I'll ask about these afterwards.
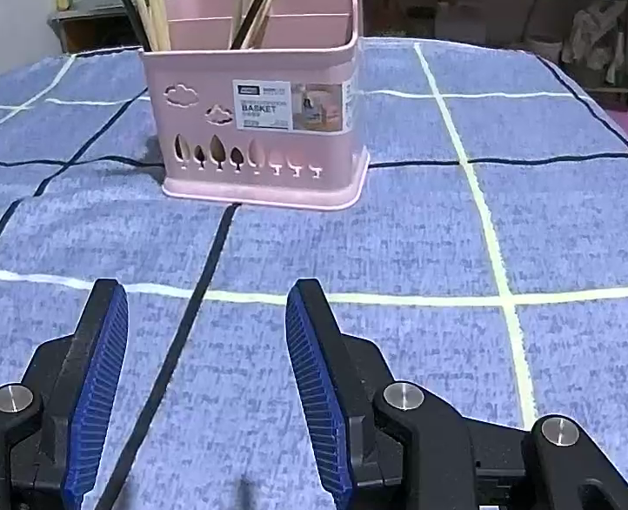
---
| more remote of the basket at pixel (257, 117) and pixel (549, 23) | pixel (549, 23) |
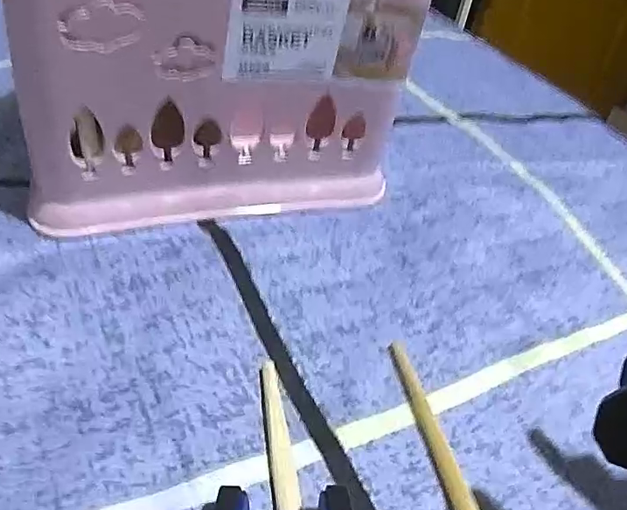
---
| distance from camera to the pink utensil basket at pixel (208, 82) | 7 in |
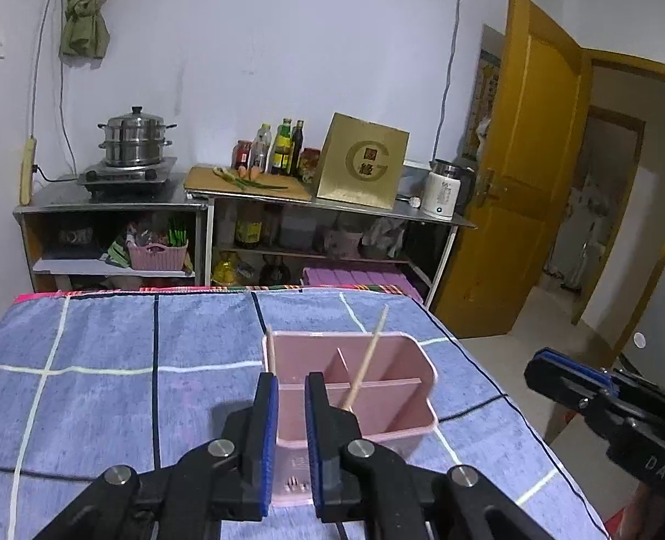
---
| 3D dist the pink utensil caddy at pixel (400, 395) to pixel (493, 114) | 58 in |
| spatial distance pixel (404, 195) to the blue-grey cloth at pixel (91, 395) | 57 in |
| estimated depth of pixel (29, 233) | 34 in |
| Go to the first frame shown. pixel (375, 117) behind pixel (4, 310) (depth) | 8 in |
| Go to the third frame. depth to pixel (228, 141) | 55 in |
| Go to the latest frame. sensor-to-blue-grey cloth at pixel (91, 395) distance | 12 in |
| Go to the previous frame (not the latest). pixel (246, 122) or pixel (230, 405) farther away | pixel (246, 122) |
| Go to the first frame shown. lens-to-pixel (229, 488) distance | 8 in |
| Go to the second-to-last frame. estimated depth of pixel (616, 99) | 73 in |
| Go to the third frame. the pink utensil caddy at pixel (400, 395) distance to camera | 11 in |
